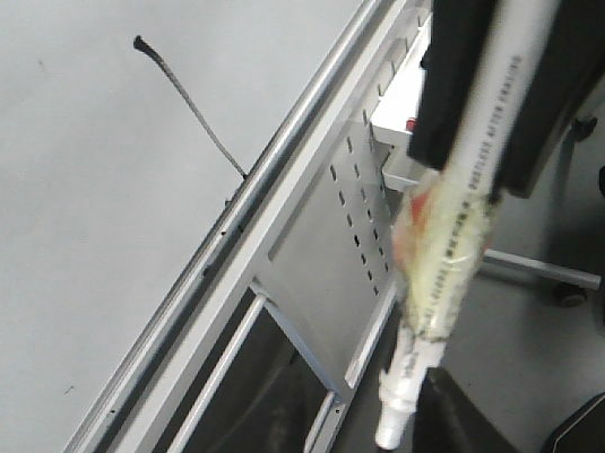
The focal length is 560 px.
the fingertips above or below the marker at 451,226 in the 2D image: below
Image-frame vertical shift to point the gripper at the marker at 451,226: up
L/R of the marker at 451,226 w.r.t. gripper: right
